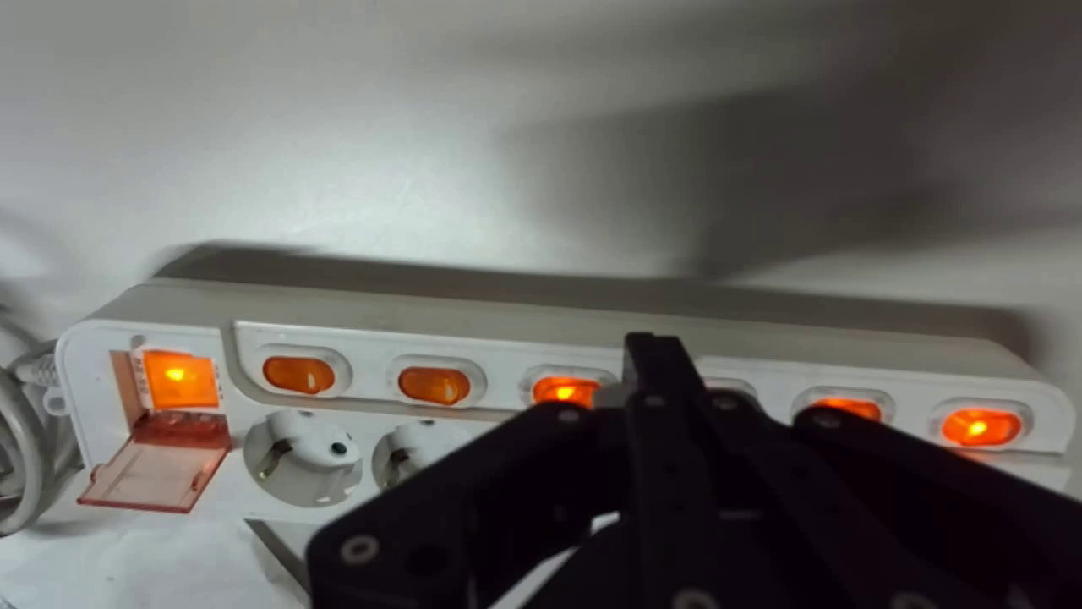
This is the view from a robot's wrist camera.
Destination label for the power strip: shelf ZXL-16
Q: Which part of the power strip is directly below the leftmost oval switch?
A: A round socket is below it.
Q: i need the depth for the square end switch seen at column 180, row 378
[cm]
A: 19.7 centimeters
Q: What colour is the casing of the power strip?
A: The casing is white.
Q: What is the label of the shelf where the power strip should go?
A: The power strip should go to shelf ZXL-16.
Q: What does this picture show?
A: A dark gripper is held over a white power strip that has a row of switches, several of them glowing orange, against a pale surface.
